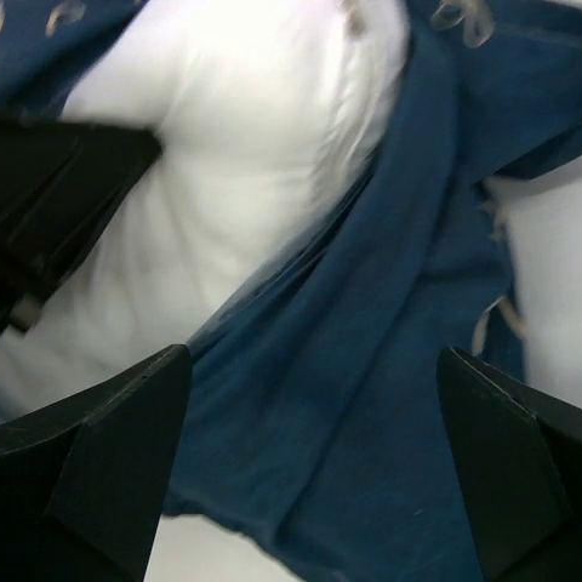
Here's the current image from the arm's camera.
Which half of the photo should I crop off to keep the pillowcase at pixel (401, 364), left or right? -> left
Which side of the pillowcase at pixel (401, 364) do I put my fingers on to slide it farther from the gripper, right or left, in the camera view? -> left
